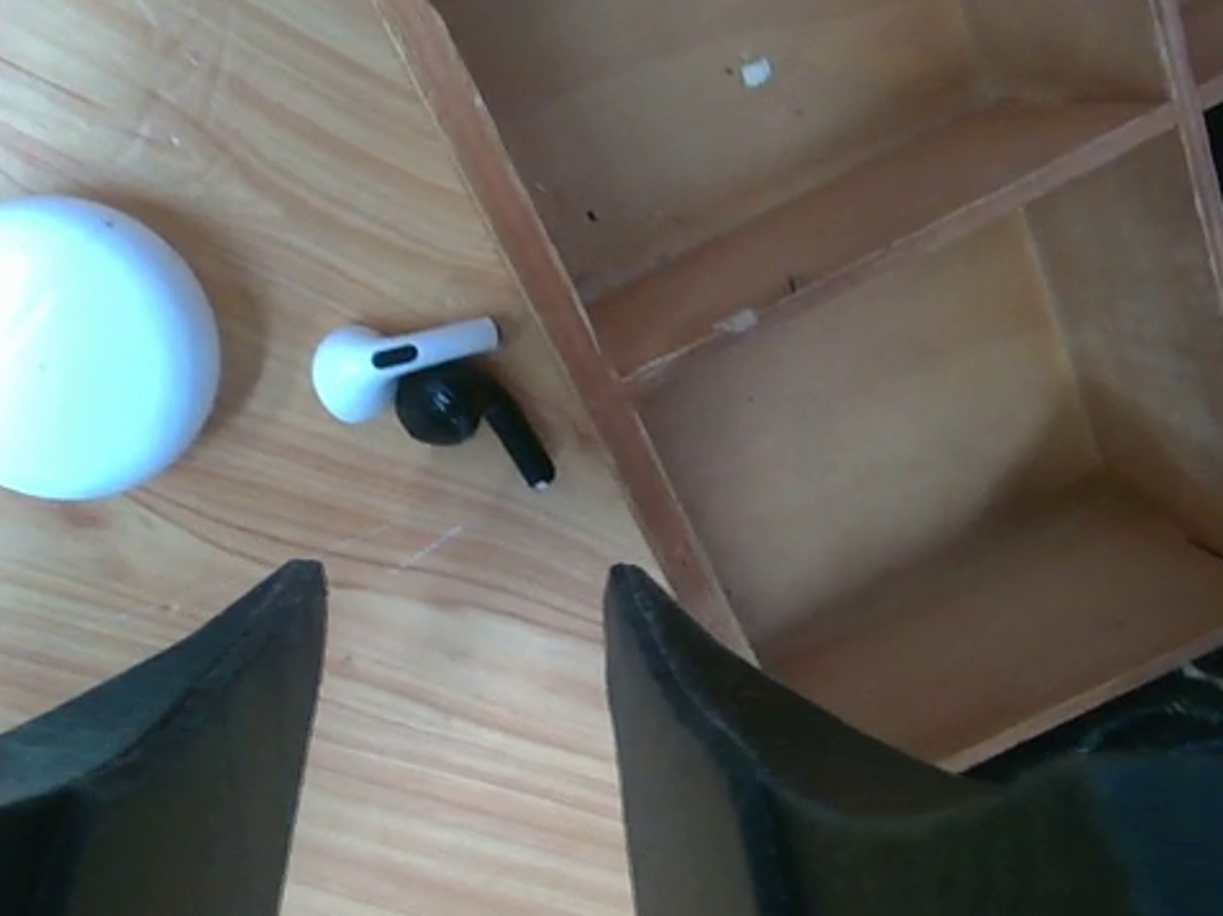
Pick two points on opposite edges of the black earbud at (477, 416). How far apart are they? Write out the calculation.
Physical size ≈ 2.8 cm
Endpoints: (398, 383), (540, 442)
Size in the image = √((540 - 398)² + (442 - 383)²) = 154 px
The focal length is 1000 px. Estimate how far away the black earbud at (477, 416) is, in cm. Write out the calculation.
Distance = focal length · physical size / size in the image = 1000 · 2.8 / 154 = 18.2 cm
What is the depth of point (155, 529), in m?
0.186
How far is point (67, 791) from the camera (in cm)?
6.7
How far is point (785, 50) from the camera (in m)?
0.164
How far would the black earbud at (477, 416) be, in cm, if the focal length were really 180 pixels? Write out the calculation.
Distance = focal length · physical size / size in the image = 180 · 2.8 / 154 = 3.3 cm
